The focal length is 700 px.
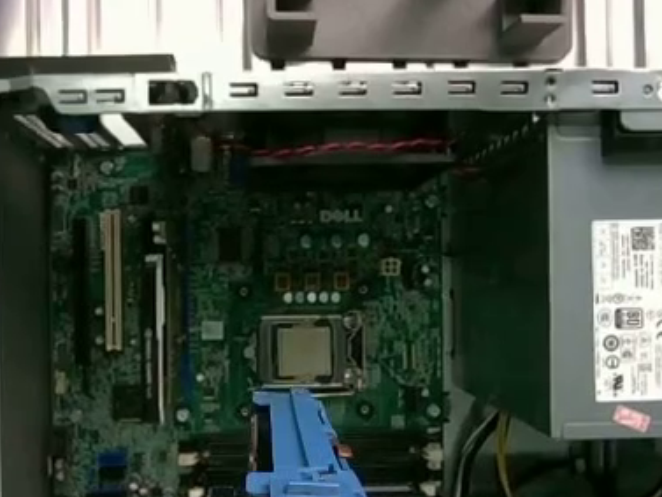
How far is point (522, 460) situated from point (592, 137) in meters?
0.235

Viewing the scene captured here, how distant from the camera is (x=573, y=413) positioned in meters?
0.304

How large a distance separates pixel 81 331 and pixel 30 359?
0.042 meters

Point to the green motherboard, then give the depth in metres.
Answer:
[262, 292], 0.432 metres

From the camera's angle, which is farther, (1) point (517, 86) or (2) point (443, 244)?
(2) point (443, 244)

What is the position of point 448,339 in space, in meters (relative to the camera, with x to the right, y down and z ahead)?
(0.074, 0.059, 0.451)

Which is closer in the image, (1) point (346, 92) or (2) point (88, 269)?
(1) point (346, 92)

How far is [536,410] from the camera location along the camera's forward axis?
0.320 metres

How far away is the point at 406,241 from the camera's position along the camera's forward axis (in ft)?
1.458

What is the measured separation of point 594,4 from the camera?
0.479 m

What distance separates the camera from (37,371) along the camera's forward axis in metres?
0.392

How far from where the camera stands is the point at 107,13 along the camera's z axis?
1.446 ft

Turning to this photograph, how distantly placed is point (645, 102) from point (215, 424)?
29.1 centimetres

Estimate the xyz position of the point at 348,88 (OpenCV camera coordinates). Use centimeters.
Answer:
(0.6, -6.4, 28.4)

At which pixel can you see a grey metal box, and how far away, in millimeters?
(613, 292), 308 millimeters

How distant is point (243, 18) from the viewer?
45.2 cm

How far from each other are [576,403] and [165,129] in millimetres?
241

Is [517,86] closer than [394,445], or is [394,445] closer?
[517,86]

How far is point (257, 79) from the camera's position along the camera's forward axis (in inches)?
11.04
